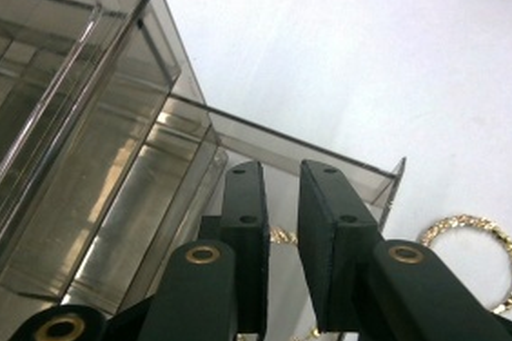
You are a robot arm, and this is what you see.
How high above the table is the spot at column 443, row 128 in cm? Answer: Its height is 0.0 cm.
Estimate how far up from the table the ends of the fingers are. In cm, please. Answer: The tips are 7.6 cm up.
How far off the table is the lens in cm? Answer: The camera is at 17.6 cm.
